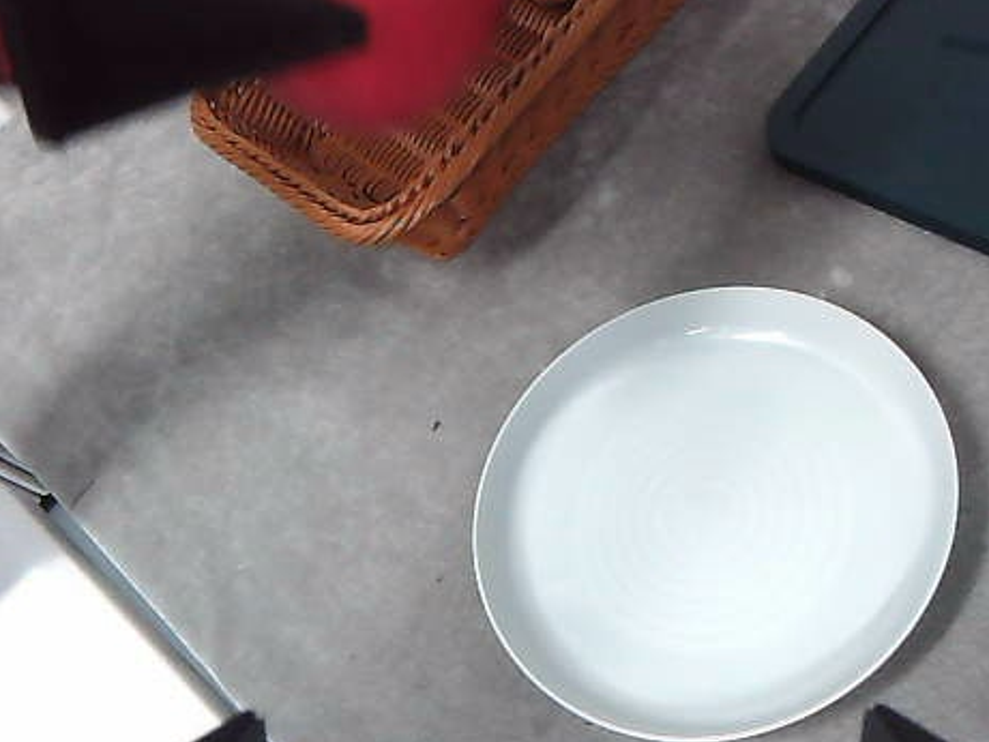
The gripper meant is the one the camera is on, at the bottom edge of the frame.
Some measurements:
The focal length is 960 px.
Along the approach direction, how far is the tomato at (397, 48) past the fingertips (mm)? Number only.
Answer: 188
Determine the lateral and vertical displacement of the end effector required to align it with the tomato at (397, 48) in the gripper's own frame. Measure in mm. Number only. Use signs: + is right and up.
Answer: (-46, 93)
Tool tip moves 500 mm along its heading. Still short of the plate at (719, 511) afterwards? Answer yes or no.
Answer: No.
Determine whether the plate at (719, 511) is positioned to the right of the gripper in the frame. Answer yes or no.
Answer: Yes.
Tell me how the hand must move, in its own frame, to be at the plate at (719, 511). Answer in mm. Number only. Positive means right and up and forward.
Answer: (60, -65, 246)
